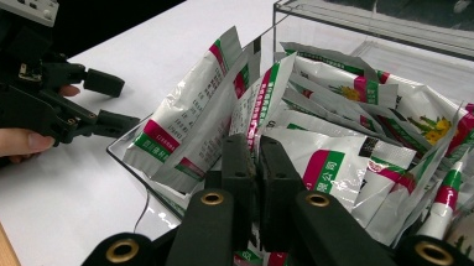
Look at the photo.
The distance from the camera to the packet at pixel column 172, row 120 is 13.1 cm.
